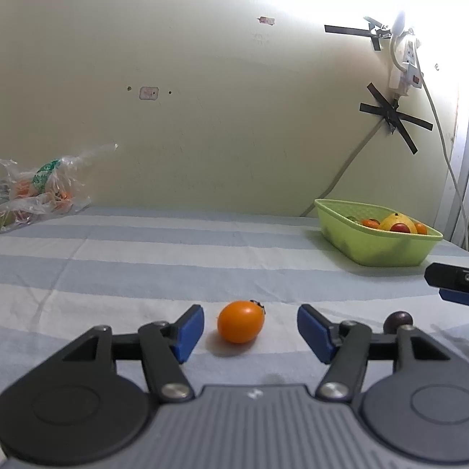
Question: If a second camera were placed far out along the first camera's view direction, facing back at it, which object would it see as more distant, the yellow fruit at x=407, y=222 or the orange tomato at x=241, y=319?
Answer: the orange tomato

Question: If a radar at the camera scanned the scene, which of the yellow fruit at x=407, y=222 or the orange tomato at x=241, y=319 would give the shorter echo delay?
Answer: the orange tomato

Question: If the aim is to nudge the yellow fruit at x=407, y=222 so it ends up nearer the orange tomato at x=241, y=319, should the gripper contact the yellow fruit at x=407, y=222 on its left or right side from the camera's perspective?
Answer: right

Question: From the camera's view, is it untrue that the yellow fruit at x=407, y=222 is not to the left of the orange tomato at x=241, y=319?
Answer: no

